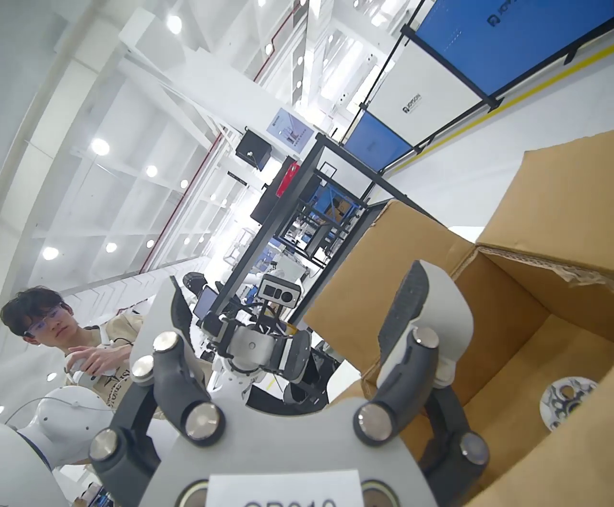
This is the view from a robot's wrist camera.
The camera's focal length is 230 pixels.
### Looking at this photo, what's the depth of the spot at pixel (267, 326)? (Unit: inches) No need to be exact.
14 inches from the camera.

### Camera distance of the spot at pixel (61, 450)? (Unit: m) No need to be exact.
Its depth is about 0.42 meters.

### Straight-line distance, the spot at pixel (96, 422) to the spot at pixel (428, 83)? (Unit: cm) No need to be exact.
Looks like 342 centimeters.

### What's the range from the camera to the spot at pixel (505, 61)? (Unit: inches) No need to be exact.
It's roughly 66 inches from the lens.

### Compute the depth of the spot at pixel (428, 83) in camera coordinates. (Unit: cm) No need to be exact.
The spot at pixel (428, 83) sits about 233 centimeters away.

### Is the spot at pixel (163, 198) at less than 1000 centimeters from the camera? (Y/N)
Y

